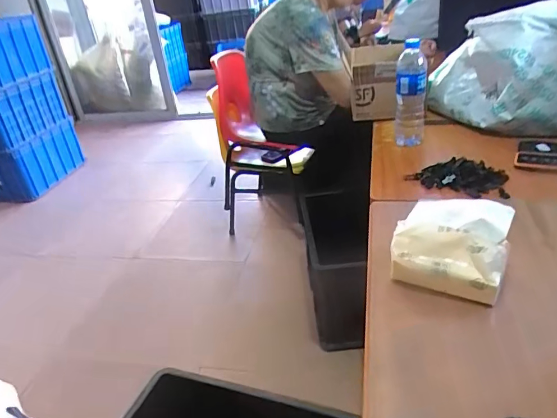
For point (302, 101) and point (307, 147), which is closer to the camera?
point (302, 101)

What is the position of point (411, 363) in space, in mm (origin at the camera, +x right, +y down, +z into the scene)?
(153, 178, 493)

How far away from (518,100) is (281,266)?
1.034 meters

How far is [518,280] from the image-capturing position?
22.79 inches

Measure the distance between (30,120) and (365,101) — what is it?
217.0 centimetres

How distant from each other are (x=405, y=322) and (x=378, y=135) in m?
0.722

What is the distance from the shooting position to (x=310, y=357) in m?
1.236

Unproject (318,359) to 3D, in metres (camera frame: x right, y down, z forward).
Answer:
(0.114, 0.433, 1.229)

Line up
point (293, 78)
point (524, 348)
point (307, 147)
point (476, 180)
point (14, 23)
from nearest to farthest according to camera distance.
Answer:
1. point (524, 348)
2. point (476, 180)
3. point (293, 78)
4. point (307, 147)
5. point (14, 23)

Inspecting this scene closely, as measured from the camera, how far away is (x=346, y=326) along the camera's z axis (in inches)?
50.00

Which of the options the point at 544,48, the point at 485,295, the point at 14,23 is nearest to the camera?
the point at 485,295

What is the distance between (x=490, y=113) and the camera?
1.083 meters

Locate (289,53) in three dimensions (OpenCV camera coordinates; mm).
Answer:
(39, -559, 1536)

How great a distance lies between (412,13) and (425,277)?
231.7 cm

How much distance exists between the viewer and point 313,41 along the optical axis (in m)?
1.585

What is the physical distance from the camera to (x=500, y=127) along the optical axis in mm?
1030

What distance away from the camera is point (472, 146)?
3.403 feet

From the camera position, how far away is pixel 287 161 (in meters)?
1.912

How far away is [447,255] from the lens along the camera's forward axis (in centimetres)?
56.4

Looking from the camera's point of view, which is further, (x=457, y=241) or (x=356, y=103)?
(x=356, y=103)

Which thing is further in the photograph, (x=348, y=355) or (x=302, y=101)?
(x=302, y=101)

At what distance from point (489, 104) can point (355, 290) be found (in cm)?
60.5

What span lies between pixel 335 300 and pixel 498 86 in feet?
2.370
